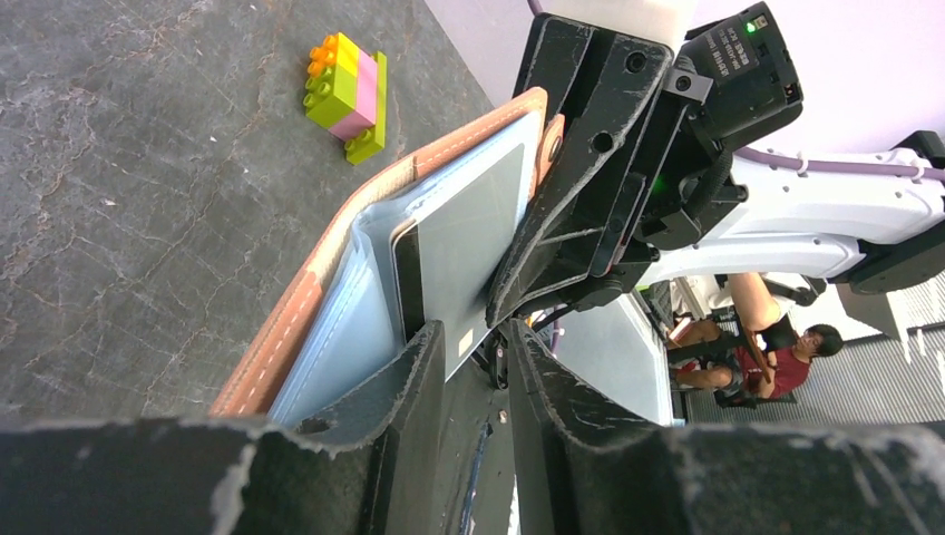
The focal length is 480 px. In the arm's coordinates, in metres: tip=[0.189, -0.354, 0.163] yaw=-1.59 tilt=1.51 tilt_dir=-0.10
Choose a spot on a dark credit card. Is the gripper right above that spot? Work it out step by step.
Dark credit card: at (463, 240)
Spot straight below the gripper: (220, 420)
Error right in the picture ~ -0.022 m (as if seen from straight overhead; perspective puts the point's pixel right of the landing spot)
Error up in the picture ~ 0.015 m
Picture right, in the arm's axes = (cos(yaw), sin(yaw)) = (cos(-1.59), sin(-1.59)) = (-0.019, -1.000)
Picture up, in the arm's axes = (-sin(yaw), cos(yaw)) = (1.000, -0.019)
Move = error right * picture right + error up * picture up = -0.022 * (-0.019, -1.000) + 0.015 * (1.000, -0.019) = (0.015, 0.022) m
Target = tip + move = (0.189, -0.354) + (0.015, 0.022) = (0.204, -0.332) m
Distance to move = sqrt(0.015**2 + 0.022**2) = 0.027 m
Lined up (within 0.02 m)? 0.027 >= 0.02, so no
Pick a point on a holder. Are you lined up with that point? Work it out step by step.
Holder: at (295, 312)
Spot straight below the gripper: (220, 420)
Error right in the picture ~ -0.060 m (as if seen from straight overhead; perspective puts the point's pixel right of the landing spot)
Error up in the picture ~ -0.020 m (as if seen from straight overhead; perspective puts the point's pixel above the landing spot)
Picture right, in the arm's axes = (cos(yaw), sin(yaw)) = (cos(-1.59), sin(-1.59)) = (-0.019, -1.000)
Picture up, in the arm's axes = (-sin(yaw), cos(yaw)) = (1.000, -0.019)
Move = error right * picture right + error up * picture up = -0.060 * (-0.019, -1.000) + (-0.020) * (1.000, -0.019) = (-0.019, 0.060) m
Target = tip + move = (0.189, -0.354) + (-0.019, 0.060) = (0.170, -0.294) m
Distance to move = sqrt((-0.019)**2 + 0.060**2) = 0.063 m
Lined up (within 0.02 m)? 0.063 >= 0.02, so no
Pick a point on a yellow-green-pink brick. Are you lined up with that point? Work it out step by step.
Yellow-green-pink brick: at (348, 84)
Spot straight below the gripper: (220, 420)
Error right in the picture ~ 0.005 m
Error up in the picture ~ 0.232 m
Picture right, in the arm's axes = (cos(yaw), sin(yaw)) = (cos(-1.59), sin(-1.59)) = (-0.019, -1.000)
Picture up, in the arm's axes = (-sin(yaw), cos(yaw)) = (1.000, -0.019)
Move = error right * picture right + error up * picture up = 0.005 * (-0.019, -1.000) + 0.232 * (1.000, -0.019) = (0.232, -0.009) m
Target = tip + move = (0.189, -0.354) + (0.232, -0.009) = (0.421, -0.363) m
Distance to move = sqrt(0.232**2 + (-0.009)**2) = 0.232 m
Lined up (within 0.02 m)? 0.232 >= 0.02, so no
